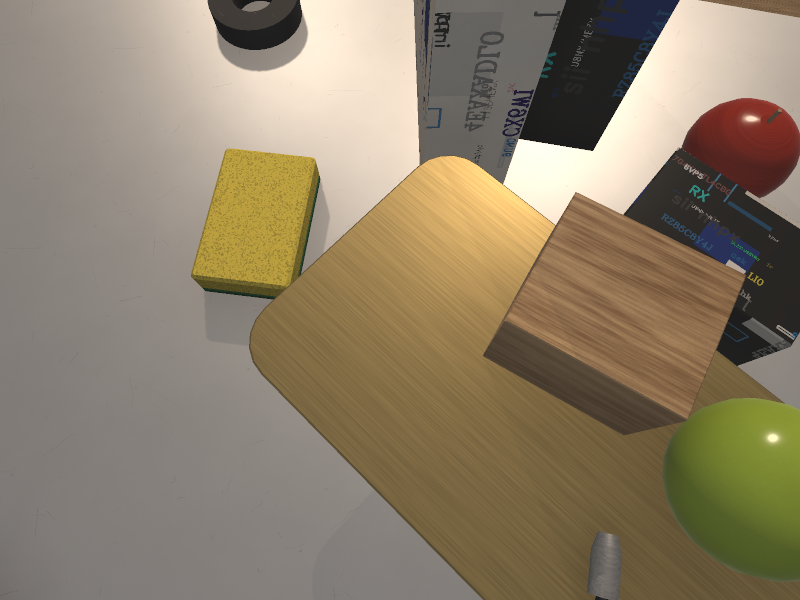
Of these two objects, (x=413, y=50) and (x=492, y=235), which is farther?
(x=413, y=50)

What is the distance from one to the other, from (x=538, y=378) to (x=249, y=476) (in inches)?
7.06

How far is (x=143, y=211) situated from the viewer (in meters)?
0.367

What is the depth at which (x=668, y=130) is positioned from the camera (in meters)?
0.389

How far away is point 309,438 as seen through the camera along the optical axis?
0.317 metres

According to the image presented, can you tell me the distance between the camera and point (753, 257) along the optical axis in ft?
0.858

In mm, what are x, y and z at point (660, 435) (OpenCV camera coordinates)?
(118, 61, 241)

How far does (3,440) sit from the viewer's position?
0.317 metres

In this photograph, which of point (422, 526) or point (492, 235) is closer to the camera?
point (422, 526)

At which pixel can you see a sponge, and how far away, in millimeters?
(257, 224), 336 millimeters

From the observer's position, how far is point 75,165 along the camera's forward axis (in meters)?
0.379

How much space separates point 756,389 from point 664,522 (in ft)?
0.254

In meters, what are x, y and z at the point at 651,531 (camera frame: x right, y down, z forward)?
(0.108, 0.099, 0.228)

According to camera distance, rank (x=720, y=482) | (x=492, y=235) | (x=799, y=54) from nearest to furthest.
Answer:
(x=720, y=482)
(x=492, y=235)
(x=799, y=54)

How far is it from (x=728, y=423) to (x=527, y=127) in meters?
0.245

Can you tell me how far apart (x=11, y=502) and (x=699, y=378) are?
36.0 centimetres

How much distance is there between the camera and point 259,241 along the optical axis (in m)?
0.332

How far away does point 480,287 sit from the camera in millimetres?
265
